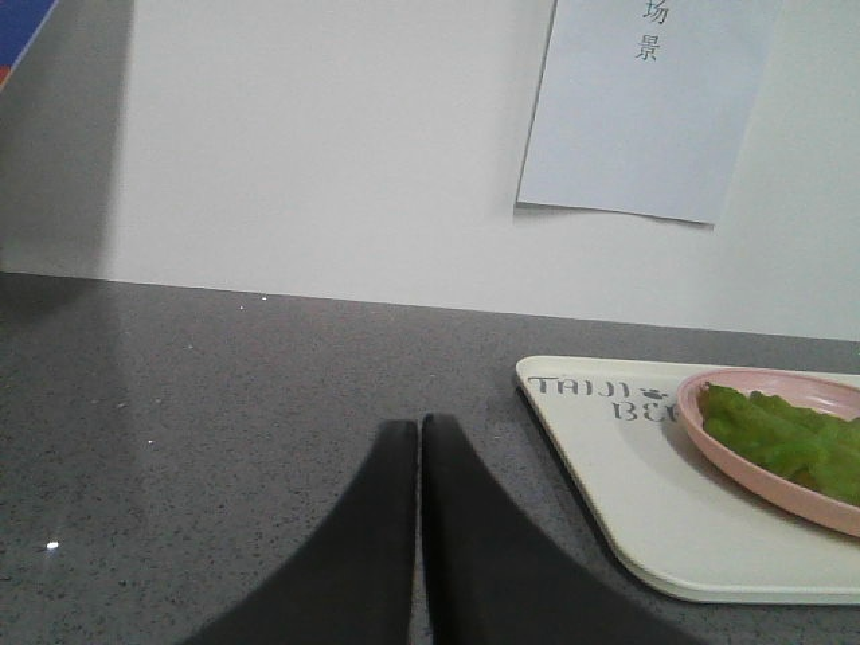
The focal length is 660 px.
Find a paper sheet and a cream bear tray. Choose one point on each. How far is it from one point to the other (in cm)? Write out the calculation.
Paper sheet: at (647, 101), depth ≈ 64.2 cm
Cream bear tray: at (632, 470), depth ≈ 40.2 cm
Difference in the image plane ≈ 30.7 cm
Depth difference = 64.2 - 40.2 = 24.0 cm
Distance = sqrt(difference in the image plane^2 + depth difference^2) = sqrt(30.7^2 + 24.0^2) = 39.0 cm
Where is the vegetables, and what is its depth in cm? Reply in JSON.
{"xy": [786, 437], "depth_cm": 41.0}
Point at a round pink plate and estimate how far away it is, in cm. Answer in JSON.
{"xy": [792, 485], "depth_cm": 35.0}
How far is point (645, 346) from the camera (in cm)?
64.4
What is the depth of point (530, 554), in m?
0.075
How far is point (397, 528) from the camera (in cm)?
7.9
